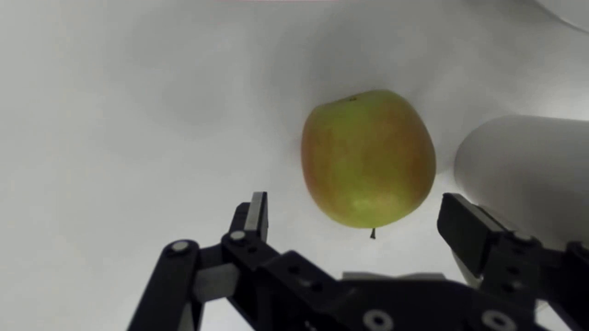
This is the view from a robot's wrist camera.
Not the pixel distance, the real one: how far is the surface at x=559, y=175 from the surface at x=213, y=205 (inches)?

The distance is about 7.3 inches.

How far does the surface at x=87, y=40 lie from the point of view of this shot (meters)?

I'd estimate 0.171 meters.

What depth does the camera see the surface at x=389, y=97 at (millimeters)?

Close to 164 millimeters.

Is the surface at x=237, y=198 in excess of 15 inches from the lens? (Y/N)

N.

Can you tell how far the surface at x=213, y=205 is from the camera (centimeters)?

Maybe 21.0 centimeters.

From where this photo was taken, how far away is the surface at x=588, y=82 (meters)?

Maybe 0.198 meters.

